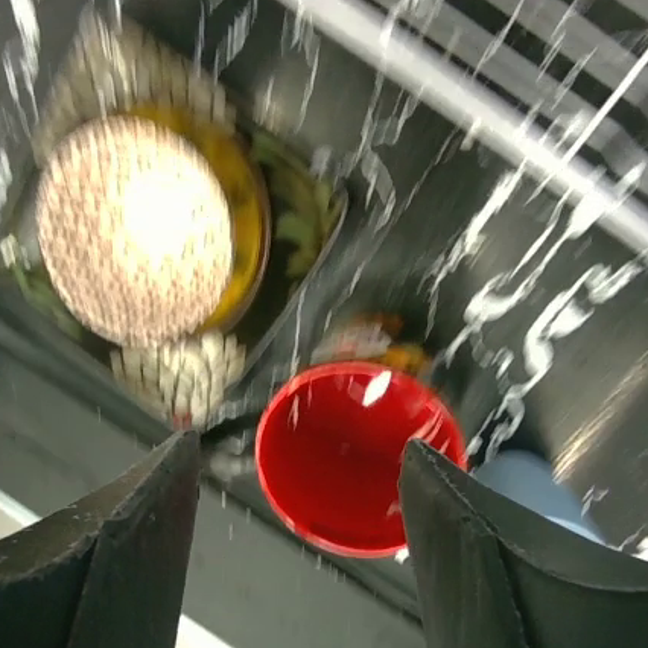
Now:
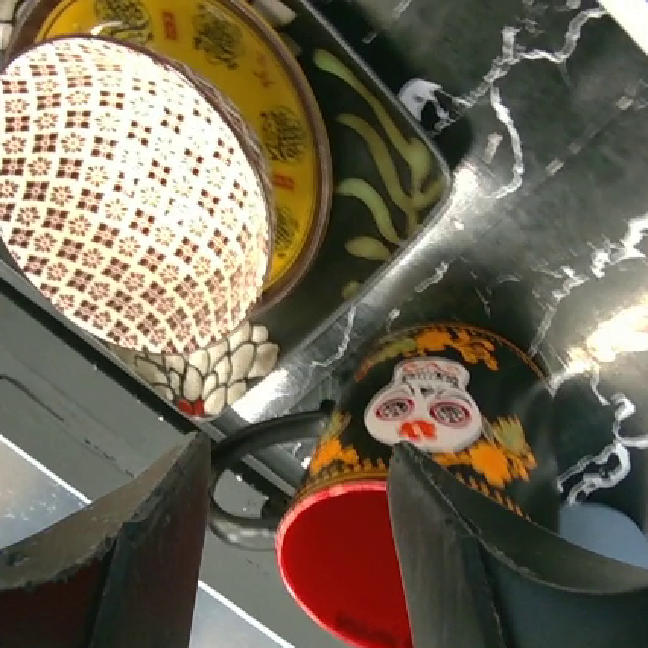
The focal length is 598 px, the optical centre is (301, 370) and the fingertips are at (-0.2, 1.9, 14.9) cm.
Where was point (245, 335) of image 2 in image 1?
[220, 348]
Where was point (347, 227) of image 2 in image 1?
[283, 258]
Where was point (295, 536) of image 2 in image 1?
[270, 444]
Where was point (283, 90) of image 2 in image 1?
[234, 169]
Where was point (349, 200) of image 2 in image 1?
[282, 241]
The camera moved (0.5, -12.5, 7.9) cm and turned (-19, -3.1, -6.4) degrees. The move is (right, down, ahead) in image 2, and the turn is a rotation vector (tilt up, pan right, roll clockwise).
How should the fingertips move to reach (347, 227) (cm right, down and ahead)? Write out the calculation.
Same point in image 1: (283, 258)
Lens distortion: small
With the camera's turn undone = (283, 258) rotated by (19, 3.1, 6.4) degrees = (342, 31)
Parallax in y = 31 − 227 = -196 px
Pixels from centre = 31 − 370 = -339 px
Depth = (focal length × move down − pixels from centre × move ahead) / parallax = (598 × (-12.5) − (-339) × 7.9) / (-196) = (-7475 − (-2678.1)) / (-196) = -4796.9 / (-196) = 24.5 cm
Right of the camera = (x − centre x) × depth / focal length = (347 − 301) × 24.5 / 598 = 1.9 cm
Down from the camera = (y − centre y) × depth / focal length = (227 − 370) × 24.5 / 598 = -5.9 cm
From the fingertips = (right, down, depth) − fingertips = (1.9, -5.9, 24.5) − (-0.2, 1.9, 14.9) = (2.1, -7.8, 9.6) cm
Between the fingers? no
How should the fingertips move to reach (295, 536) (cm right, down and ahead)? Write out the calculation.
Same point in image 1: (270, 444)
Lens distortion: small
With the camera's turn undone = (270, 444) rotated by (19, 3.1, 6.4) degrees = (306, 242)
Parallax in y = 242 − 536 = -294 px
Pixels from centre = 242 − 370 = -128 px
Depth = (focal length × move down − pixels from centre × move ahead) / parallax = (598 × (-12.5) − (-128) × 7.9) / (-294) = (-7475 − (-1011.2)) / (-294) = -6463.8 / (-294) = 22.0 cm
Right of the camera = (x − centre x) × depth / focal length = (295 − 301) × 22.0 / 598 = -0.2 cm
Down from the camera = (y − centre y) × depth / focal length = (536 − 370) × 22.0 / 598 = 6.1 cm
From the fingertips = (right, down, depth) − fingertips = (-0.2, 6.1, 22.0) − (-0.2, 1.9, 14.9) = (0.0, 4.2, 7.1) cm
Between the fingers? no
